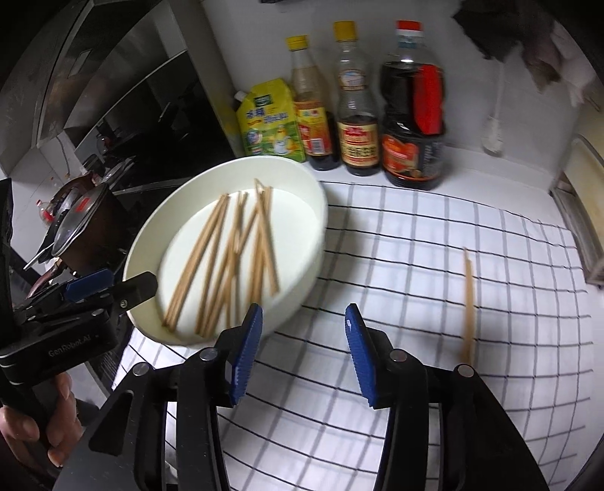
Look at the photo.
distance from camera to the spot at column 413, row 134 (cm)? 25.2 cm.
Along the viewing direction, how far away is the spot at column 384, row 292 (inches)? 9.7 in.
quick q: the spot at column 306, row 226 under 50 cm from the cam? Yep.
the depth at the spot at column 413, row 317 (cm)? 22.2 cm.
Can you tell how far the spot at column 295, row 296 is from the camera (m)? 0.209 m.
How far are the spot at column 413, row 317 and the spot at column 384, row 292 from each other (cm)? 4.4 cm.
